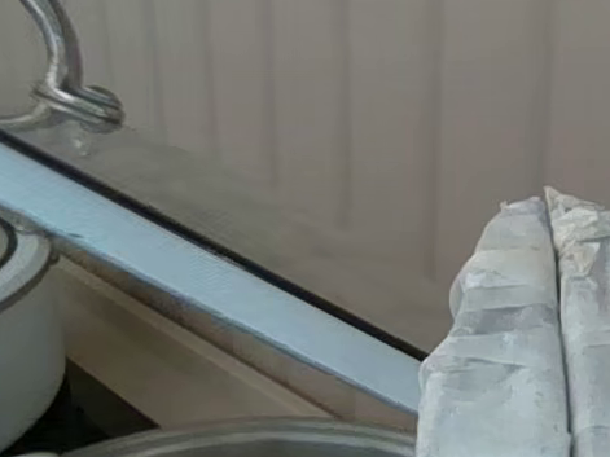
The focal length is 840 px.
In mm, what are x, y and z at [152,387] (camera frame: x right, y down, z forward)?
(-113, 123, 673)

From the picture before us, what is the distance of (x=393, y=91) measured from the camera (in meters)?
0.466

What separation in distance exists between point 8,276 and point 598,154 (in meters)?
0.418

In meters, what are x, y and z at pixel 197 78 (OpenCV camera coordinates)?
(-0.072, -0.106, 0.625)

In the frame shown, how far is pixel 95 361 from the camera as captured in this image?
72.1cm

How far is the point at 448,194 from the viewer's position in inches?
17.73

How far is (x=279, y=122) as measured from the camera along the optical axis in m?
0.559

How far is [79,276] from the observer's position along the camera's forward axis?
2.812ft

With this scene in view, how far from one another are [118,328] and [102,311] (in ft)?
0.128

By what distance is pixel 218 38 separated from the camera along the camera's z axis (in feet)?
1.940

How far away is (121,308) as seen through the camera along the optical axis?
796 mm

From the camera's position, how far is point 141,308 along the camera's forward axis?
0.789 metres

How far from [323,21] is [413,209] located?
12.2 cm

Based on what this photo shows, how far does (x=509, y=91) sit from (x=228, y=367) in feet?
1.176

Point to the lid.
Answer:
(40, 184)
